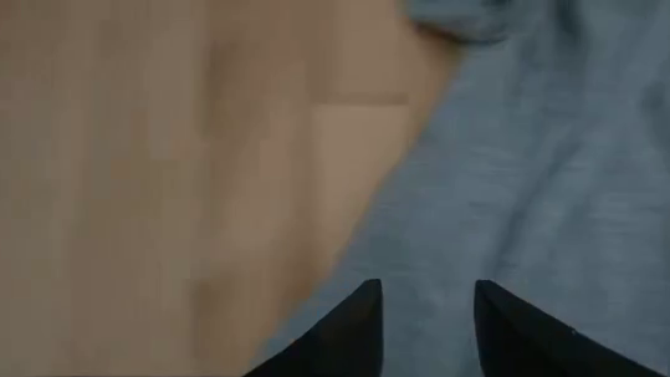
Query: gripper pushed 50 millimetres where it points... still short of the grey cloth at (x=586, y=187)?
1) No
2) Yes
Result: 2) Yes
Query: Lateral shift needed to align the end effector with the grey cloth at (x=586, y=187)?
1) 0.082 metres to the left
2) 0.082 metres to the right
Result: 2) 0.082 metres to the right
